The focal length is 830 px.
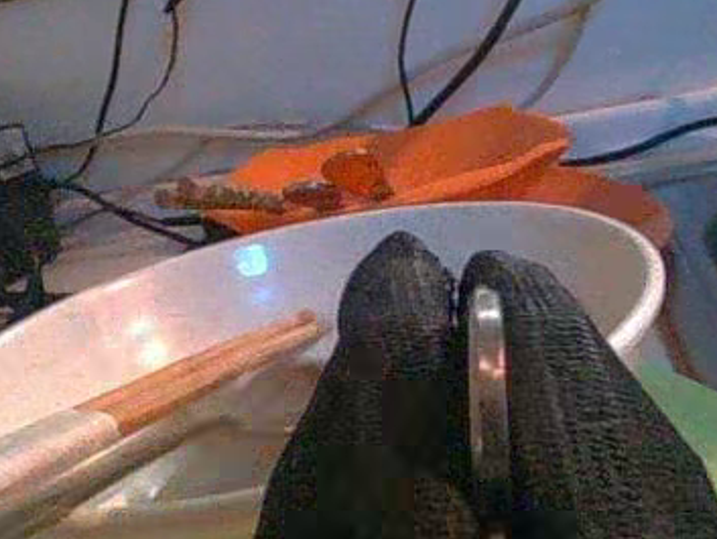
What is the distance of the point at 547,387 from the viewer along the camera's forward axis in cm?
6.7

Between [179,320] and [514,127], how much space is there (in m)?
0.26

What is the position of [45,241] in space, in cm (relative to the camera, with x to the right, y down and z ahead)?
(-22.6, -2.1, 60.0)

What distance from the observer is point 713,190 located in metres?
0.45

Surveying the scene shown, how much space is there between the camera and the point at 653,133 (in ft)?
1.75

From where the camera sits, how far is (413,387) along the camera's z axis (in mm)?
70

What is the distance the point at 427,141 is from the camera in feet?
1.55

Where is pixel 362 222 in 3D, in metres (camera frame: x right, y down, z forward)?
(0.001, -0.015, 0.259)

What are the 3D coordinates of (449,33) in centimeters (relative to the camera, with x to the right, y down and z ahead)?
(6.1, -15.6, 53.2)

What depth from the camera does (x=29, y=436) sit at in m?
0.13

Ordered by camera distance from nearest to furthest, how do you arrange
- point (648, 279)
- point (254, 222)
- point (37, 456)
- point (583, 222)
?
point (37, 456) < point (648, 279) < point (583, 222) < point (254, 222)

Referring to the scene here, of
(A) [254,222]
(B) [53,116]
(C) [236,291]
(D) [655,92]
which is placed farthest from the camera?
(B) [53,116]

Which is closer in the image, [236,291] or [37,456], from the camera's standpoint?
[37,456]

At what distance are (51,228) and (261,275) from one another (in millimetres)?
404

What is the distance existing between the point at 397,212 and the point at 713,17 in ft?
1.17

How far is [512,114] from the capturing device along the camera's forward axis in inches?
17.57

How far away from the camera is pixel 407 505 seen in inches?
2.43

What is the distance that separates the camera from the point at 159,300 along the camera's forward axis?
244mm

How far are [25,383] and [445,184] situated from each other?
0.19 metres

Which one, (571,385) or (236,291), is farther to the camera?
(236,291)

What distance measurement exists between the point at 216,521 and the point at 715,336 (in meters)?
0.23

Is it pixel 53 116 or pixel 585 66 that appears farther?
pixel 53 116

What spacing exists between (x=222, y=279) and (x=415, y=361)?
18.8 centimetres
